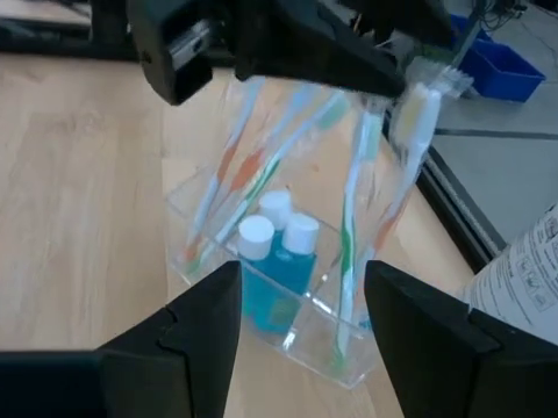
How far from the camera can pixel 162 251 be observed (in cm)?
32.5

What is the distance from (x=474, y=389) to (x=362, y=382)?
247 millimetres

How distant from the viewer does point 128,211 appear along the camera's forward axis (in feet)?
1.139

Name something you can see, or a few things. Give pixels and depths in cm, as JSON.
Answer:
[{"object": "cup", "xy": [294, 331], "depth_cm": 28.7}]

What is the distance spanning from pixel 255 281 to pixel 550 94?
141.32 inches

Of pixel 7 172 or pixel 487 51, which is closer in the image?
pixel 7 172

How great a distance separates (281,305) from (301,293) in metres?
0.017

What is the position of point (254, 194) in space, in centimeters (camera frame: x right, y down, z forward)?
(-1.9, -1.1, 27.7)

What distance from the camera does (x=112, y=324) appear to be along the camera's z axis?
27.3cm

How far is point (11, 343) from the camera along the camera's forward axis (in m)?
0.249

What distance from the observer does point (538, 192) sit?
81.26 inches

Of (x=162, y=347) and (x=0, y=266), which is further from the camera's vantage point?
(x=0, y=266)

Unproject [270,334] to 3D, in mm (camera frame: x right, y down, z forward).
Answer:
(-7, 96, 287)

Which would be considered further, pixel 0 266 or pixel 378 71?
pixel 0 266

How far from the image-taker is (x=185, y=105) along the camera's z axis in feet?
1.585

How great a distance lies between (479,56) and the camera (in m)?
2.659

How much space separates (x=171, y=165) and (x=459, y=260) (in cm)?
31.9

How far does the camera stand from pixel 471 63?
8.943ft
